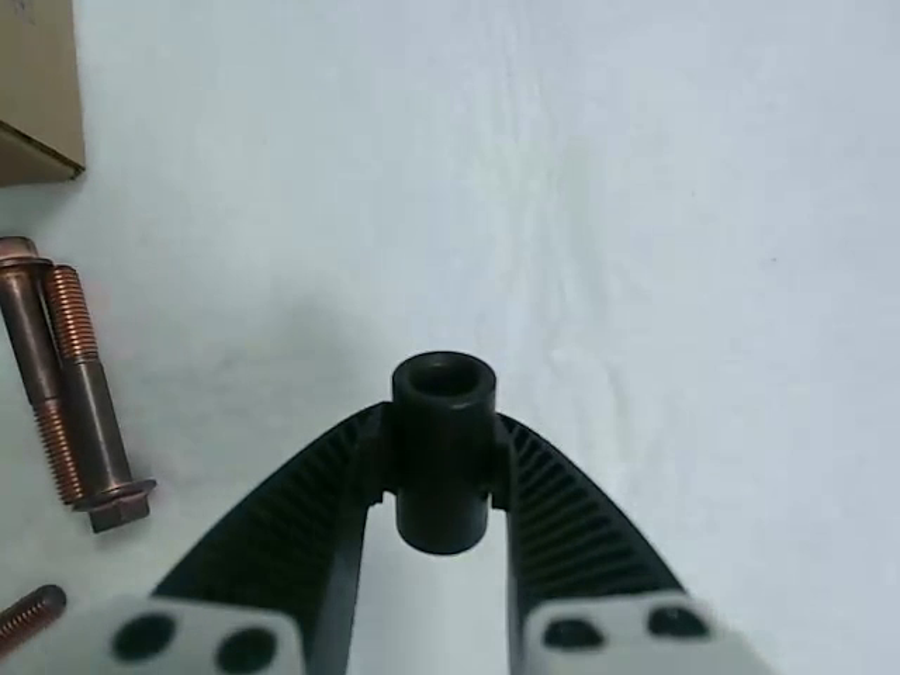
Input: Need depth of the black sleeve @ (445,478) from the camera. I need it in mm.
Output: 125 millimeters
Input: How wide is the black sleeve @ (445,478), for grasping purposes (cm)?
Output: 2.2 centimeters
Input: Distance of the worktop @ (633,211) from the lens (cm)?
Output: 18.2 centimeters
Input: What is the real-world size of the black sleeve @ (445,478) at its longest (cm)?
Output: 4.3 centimeters
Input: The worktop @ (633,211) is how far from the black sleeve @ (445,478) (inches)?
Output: 4.0 inches
